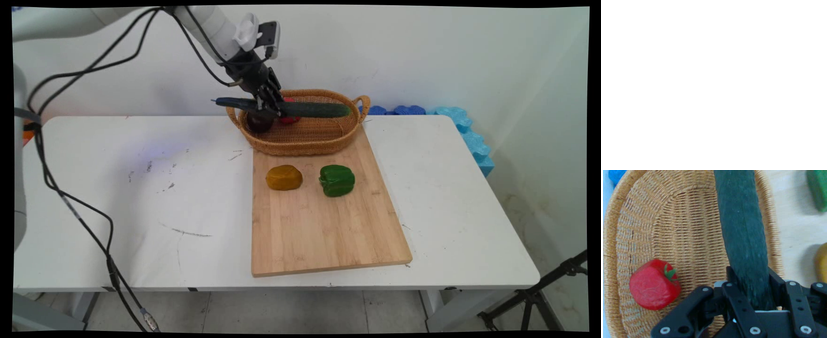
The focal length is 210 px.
Operator: Which of these is closer to the viewer: the long dark green cucumber at (743, 232) or the red tomato at (654, 285)?
Robot: The long dark green cucumber is closer.
Operator: When you look at this picture and think about how far things are from the camera, which would you say is nearer, point (700, 265) or point (669, 322)?
Robot: The nearer one is point (669, 322).
Operator: I need to know if point (683, 224) is closer than 33 inches to the camera. True or false?
Robot: True
Operator: Give the depth of the wicker basket at (624, 222) relative to the camera.
Robot: Roughly 14.5 inches from the viewpoint.
